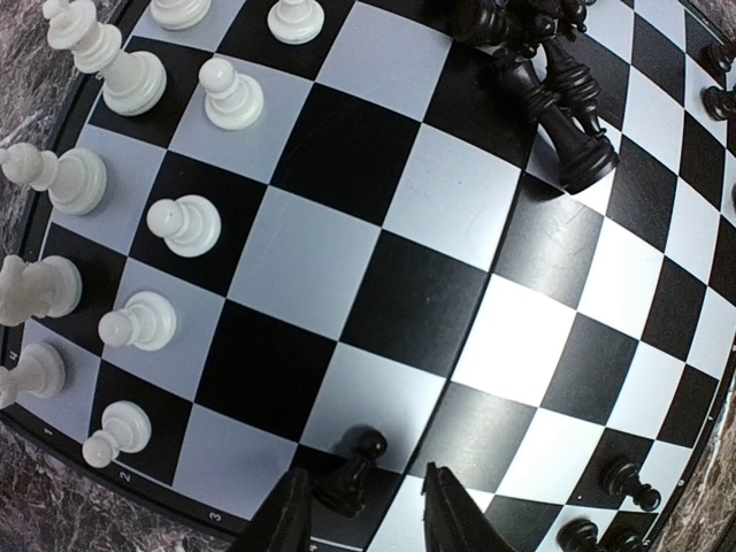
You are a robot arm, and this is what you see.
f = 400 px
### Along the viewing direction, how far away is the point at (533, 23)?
Looks like 0.091 meters.

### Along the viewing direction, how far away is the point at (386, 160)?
Looks like 0.101 meters.

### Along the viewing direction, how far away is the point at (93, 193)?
Looks like 0.091 meters.

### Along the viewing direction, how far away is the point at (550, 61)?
Looks like 0.094 meters.

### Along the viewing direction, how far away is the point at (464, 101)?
Looks like 0.102 meters.

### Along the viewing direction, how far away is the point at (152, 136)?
Looks like 0.096 meters.

